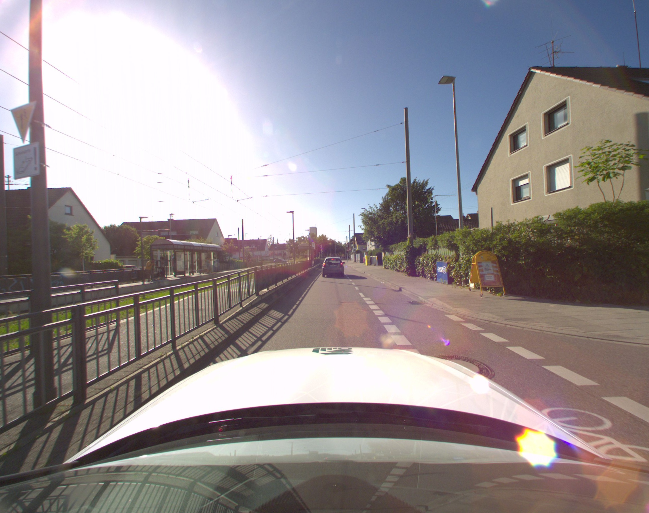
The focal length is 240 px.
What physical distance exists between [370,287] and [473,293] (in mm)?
4468

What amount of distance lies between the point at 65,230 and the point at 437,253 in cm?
2957

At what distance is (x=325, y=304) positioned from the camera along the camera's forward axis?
7.74m

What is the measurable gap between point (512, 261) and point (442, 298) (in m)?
2.57

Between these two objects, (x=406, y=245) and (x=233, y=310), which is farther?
(x=406, y=245)

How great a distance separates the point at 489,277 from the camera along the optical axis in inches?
315

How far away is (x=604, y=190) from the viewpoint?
381 inches

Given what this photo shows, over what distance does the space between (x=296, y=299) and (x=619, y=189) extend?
40.1ft

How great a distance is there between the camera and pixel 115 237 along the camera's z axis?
158ft

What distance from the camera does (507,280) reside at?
315 inches

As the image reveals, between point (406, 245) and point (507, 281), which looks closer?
point (507, 281)

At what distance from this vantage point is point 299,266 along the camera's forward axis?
19.0 m

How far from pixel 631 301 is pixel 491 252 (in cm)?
326

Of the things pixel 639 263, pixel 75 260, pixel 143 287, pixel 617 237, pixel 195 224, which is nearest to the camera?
pixel 639 263

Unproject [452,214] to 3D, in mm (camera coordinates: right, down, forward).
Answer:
(34258, -11070, 67553)

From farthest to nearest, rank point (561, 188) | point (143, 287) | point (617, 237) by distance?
point (143, 287) > point (561, 188) > point (617, 237)

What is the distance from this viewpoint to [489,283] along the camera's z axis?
7.93 m

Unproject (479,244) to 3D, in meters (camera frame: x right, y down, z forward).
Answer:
(5.43, -0.36, 8.79)

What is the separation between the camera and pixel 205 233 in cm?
5580

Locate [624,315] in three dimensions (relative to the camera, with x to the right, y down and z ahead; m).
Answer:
(6.56, 1.32, 5.39)

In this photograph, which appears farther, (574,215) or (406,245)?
(406,245)

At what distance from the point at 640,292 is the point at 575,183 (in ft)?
22.6

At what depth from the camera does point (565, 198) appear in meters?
11.1
